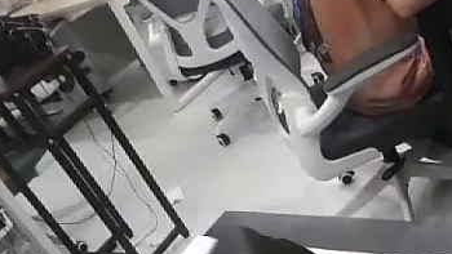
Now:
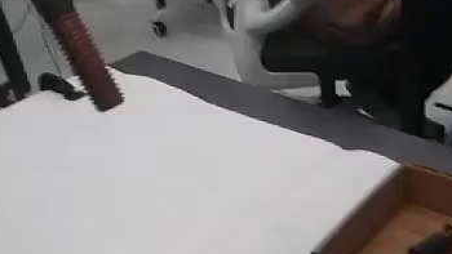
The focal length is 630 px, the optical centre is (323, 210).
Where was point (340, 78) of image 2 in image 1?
[397, 143]
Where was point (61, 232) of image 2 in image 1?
out of view
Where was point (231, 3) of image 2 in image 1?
[281, 109]
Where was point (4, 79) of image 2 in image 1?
[109, 234]
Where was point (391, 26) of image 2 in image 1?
[428, 82]
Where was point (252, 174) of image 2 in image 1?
out of view
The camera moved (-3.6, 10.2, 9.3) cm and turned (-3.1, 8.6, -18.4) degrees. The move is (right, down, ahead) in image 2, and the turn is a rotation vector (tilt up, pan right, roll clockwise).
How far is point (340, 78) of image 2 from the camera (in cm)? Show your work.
Match in image 1: (397, 143)
Lens distortion: small
With the camera's turn undone = (397, 143) rotated by (3.1, -8.6, 18.4) degrees = (327, 121)
Shift in y = 121 − 78 = 43 px
Pixels from centre = 121 − 210 = -89 px
Depth = (focal length × move down − pixels from centre × move ahead) ÷ shift = (630 × 10.2 − (-89) × 9.3) ÷ 43 = (6426 − (-827.7)) ÷ 43 = 7253.7 ÷ 43 = 168.7 cm
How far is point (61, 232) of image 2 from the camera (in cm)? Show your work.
Match in image 1: out of view, so can't triangulate
Depth ≈ 59.8 cm
